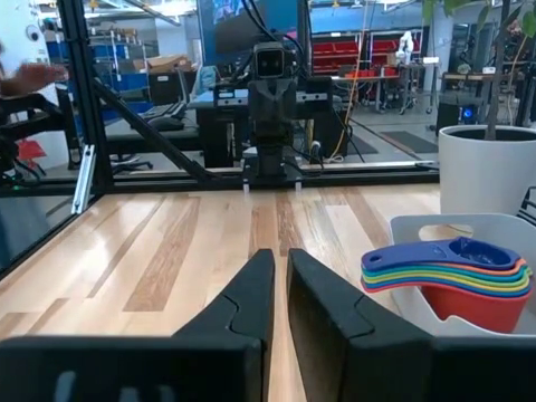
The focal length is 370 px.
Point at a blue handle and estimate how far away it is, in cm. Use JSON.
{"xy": [467, 251], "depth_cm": 33.1}
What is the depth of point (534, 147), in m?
0.48
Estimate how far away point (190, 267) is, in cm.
47.1
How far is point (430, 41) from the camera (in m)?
3.87
